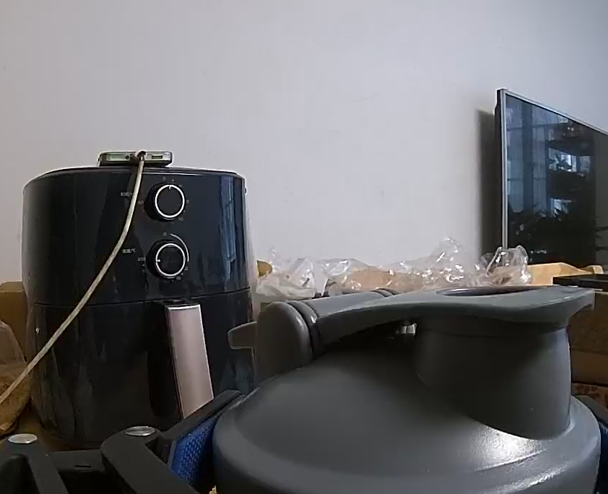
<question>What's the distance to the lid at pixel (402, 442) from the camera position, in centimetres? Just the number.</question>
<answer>8.6</answer>
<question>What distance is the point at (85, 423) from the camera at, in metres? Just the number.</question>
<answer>0.492</answer>
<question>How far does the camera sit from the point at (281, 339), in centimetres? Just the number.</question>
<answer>11.5</answer>
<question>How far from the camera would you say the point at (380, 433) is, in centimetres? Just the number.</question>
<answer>8.8</answer>
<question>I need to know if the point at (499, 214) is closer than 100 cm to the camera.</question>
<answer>No</answer>
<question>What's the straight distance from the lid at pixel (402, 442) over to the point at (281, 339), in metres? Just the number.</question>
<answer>0.038</answer>
